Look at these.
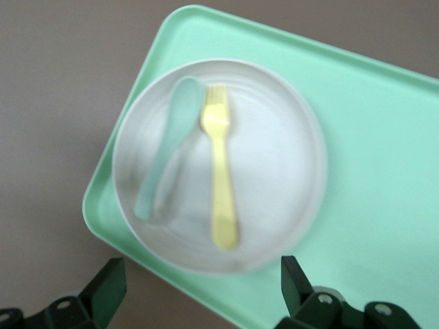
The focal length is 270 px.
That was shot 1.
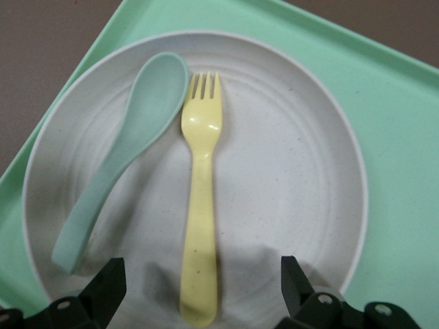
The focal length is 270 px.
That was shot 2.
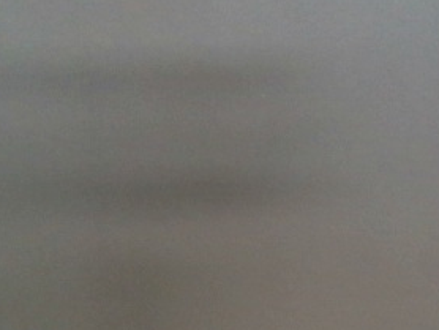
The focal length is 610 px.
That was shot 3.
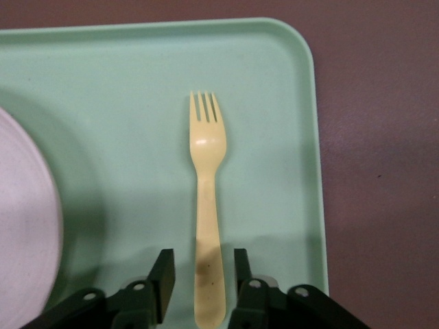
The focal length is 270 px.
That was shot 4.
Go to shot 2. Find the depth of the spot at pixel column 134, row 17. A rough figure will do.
About 20 centimeters
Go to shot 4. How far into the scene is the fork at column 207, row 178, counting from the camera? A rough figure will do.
About 18 centimeters
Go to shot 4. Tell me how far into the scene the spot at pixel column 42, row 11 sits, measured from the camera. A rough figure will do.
About 19 centimeters
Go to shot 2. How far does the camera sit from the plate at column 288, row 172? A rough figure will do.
About 17 centimeters
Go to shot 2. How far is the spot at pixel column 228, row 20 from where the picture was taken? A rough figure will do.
About 20 centimeters
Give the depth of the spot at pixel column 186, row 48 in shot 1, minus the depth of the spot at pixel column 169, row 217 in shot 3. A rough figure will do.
-32 centimeters
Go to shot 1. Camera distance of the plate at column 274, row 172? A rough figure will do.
About 25 centimeters
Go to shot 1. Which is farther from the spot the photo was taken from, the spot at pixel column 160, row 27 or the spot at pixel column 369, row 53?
The spot at pixel column 160, row 27
